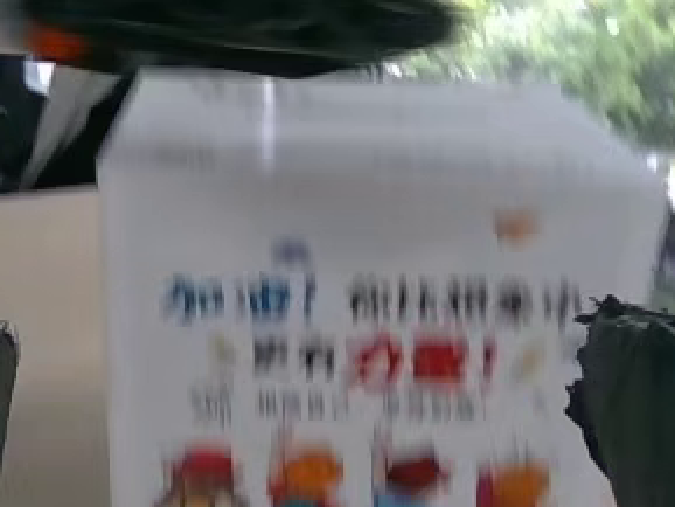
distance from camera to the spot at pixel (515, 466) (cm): 29.4
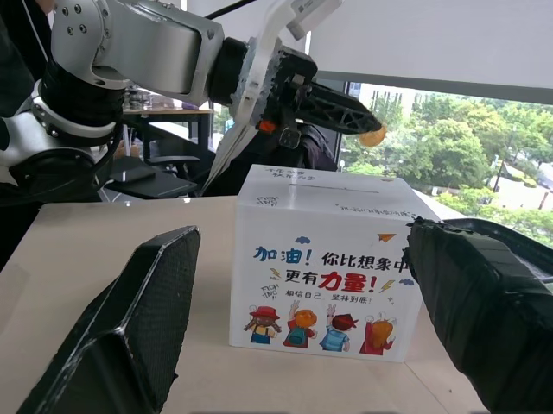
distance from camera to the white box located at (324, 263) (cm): 27.2
